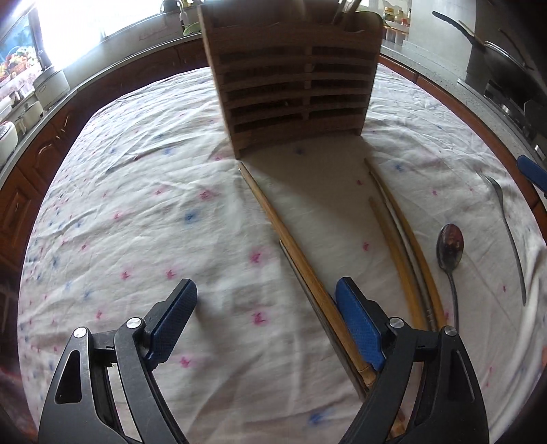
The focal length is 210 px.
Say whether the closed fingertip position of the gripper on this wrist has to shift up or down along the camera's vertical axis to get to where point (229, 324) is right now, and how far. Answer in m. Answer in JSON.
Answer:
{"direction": "down", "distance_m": 0.021}

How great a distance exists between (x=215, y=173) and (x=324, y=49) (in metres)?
0.14

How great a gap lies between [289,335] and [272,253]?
0.05m

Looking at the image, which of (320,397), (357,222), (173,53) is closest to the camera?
(320,397)

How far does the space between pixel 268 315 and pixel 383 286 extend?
72 mm

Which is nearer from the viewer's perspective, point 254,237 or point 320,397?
point 320,397

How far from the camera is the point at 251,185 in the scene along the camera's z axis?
0.520 ft

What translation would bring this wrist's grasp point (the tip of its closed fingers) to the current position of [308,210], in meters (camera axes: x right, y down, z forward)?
(0.032, -0.044, 0.013)

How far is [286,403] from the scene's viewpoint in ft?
0.26

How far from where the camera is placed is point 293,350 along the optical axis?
9.7 cm

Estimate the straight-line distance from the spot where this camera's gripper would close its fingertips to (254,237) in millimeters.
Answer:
27

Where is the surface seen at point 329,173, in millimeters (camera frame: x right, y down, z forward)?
(53, -41, 162)

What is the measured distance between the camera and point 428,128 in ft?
0.67

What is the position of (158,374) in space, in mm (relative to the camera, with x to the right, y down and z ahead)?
(-62, 88, 89)

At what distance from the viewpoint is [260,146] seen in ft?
0.60

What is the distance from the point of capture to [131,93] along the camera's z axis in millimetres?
338

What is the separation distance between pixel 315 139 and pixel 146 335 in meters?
0.20

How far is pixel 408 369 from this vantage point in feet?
0.14

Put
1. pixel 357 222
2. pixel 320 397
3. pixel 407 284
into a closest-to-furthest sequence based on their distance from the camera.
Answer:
pixel 320 397 < pixel 407 284 < pixel 357 222

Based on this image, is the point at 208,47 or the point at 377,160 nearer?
the point at 208,47

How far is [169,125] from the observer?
225mm

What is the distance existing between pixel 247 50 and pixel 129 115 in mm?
290

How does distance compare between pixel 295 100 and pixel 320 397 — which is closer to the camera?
pixel 320 397

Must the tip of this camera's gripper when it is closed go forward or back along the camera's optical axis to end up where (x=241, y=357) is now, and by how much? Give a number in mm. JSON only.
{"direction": "back", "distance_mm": 34}

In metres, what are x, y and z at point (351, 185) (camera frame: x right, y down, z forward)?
(0.070, -0.030, 0.154)

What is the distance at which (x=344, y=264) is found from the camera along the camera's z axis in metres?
0.12

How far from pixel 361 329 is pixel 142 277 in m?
0.13
